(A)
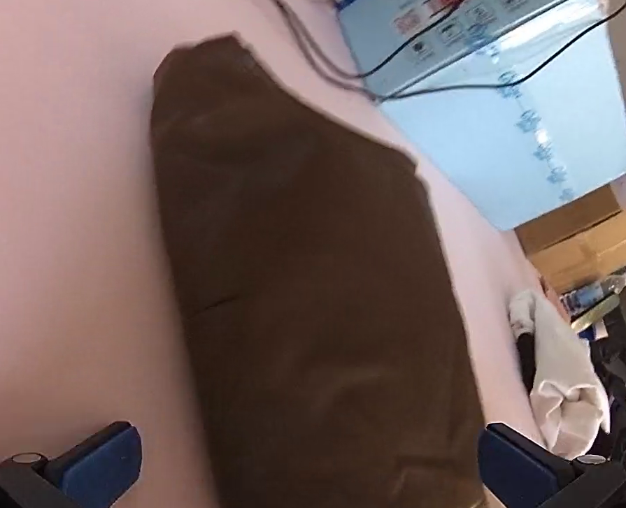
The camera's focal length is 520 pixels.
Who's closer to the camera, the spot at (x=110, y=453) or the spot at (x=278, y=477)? the spot at (x=110, y=453)
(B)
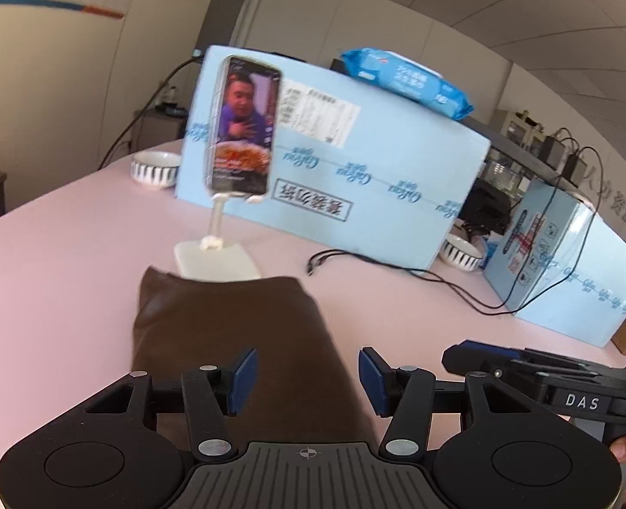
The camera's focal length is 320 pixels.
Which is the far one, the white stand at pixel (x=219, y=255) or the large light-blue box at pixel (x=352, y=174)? the large light-blue box
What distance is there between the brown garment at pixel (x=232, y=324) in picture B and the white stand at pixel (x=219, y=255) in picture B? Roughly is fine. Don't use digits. nineteen centimetres
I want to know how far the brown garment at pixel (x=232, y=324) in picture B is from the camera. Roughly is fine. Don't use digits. twenty-four centimetres
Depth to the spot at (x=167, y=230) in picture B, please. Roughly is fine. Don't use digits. forty-three centimetres
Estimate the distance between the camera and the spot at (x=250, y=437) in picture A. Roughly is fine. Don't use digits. sixteen centimetres
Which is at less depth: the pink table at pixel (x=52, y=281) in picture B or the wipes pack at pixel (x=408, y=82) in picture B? the pink table
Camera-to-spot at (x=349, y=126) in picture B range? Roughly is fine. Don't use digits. forty-six centimetres
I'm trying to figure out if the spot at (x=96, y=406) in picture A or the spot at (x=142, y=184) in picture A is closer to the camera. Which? the spot at (x=96, y=406) in picture A
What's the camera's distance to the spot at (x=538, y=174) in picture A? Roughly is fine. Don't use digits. seventy-four centimetres
